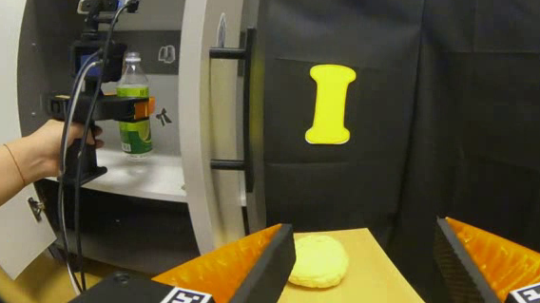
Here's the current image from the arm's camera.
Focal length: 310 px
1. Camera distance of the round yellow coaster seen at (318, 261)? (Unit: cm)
It's roughly 67.5 cm from the lens.
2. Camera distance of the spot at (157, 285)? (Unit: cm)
It's roughly 9.4 cm from the lens.
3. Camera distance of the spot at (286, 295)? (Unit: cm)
It's roughly 66.3 cm from the lens.
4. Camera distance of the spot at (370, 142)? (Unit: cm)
It's roughly 112.0 cm from the lens.
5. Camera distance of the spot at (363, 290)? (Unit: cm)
It's roughly 65.9 cm from the lens.
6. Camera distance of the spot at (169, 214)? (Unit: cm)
It's roughly 79.7 cm from the lens.
